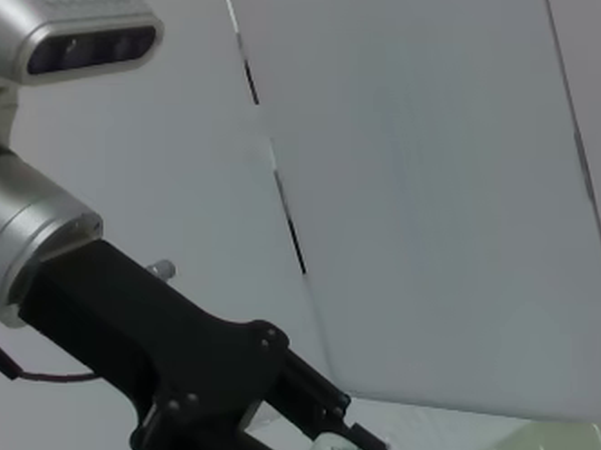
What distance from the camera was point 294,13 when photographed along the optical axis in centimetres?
94.4

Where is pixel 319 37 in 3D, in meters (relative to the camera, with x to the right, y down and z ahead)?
(0.016, -0.157, 0.922)

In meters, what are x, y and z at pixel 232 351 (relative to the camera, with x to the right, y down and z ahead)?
(-0.026, 0.048, 0.420)

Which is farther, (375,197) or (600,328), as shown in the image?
(375,197)

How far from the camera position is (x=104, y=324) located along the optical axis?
41.6 centimetres

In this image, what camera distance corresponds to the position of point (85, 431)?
95.6cm

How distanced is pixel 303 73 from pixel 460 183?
208mm

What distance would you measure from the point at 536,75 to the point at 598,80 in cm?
5.4

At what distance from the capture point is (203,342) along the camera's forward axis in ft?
1.37

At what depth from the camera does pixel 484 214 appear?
808 millimetres

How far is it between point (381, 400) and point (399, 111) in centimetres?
29.0

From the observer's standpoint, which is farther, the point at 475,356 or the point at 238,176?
the point at 238,176

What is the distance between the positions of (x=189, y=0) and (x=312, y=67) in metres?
0.15

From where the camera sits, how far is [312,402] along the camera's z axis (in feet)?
1.44

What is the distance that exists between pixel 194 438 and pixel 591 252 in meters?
0.40

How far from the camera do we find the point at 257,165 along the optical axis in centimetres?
104.0

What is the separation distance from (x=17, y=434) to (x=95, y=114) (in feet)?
0.91

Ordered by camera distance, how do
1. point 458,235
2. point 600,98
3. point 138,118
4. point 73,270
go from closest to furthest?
point 73,270 < point 600,98 < point 458,235 < point 138,118

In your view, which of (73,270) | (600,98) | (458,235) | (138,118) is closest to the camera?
(73,270)

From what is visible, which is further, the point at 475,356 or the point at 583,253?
the point at 475,356

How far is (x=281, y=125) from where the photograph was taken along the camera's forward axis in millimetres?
1014

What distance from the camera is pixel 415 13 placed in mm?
809

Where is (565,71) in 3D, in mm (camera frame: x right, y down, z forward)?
(171, -100, 699)
